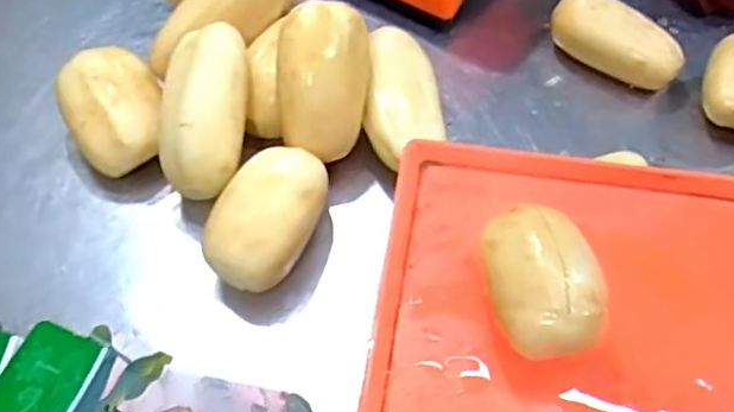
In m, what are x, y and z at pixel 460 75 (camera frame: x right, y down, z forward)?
(0.103, -0.145, 0.789)

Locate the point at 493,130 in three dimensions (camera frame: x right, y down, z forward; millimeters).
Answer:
(132, -79, 743)

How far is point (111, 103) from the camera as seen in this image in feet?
2.226

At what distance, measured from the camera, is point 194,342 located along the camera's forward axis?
23.83 inches

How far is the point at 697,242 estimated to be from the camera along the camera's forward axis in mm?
504

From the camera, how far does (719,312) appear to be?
46.6cm

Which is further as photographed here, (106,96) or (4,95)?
(4,95)

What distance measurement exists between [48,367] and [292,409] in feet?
0.628

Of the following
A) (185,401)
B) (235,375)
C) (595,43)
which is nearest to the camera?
(185,401)

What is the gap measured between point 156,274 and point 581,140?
1.438 feet

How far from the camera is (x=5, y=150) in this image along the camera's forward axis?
726 millimetres

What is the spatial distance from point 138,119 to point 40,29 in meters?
0.258

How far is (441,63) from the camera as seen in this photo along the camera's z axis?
2.614 feet

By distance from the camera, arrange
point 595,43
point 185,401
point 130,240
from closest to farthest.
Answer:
point 185,401
point 130,240
point 595,43

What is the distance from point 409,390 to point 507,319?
7.8 cm

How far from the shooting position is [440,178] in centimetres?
55.2

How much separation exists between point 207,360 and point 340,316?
0.117 m

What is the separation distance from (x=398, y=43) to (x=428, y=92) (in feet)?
0.207

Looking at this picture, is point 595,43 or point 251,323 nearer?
point 251,323

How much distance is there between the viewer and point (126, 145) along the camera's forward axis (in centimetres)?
66.7

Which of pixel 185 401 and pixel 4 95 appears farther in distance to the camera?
pixel 4 95

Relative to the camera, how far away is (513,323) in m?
0.437

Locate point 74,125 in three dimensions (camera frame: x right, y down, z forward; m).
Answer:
(-0.277, -0.077, 0.685)
